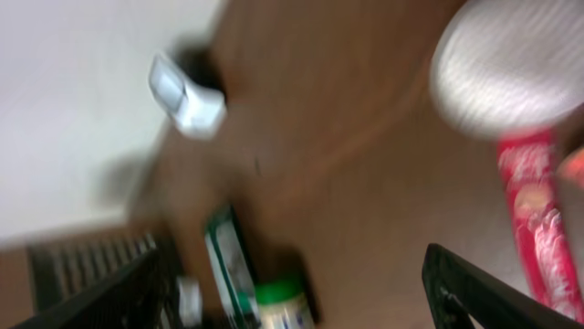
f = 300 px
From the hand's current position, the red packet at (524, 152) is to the right.
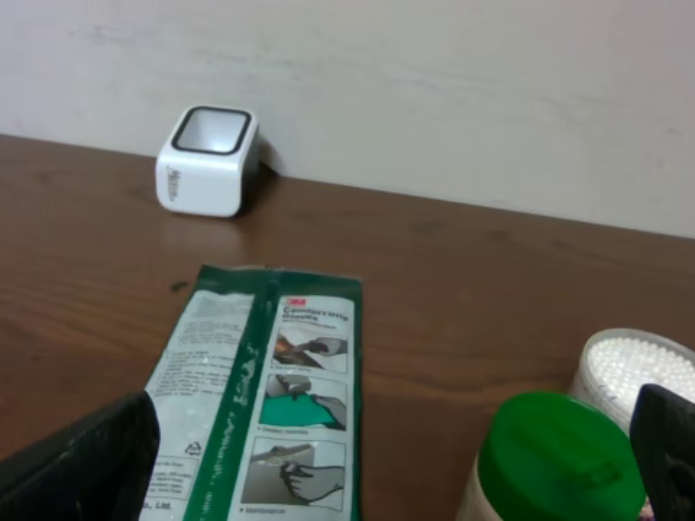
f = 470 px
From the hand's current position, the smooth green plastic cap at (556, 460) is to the right.
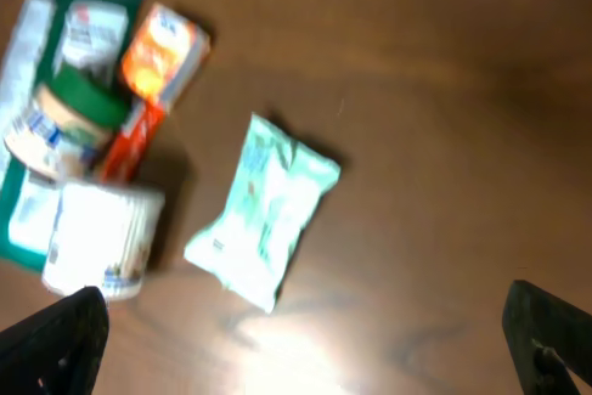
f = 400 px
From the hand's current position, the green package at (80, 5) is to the left.
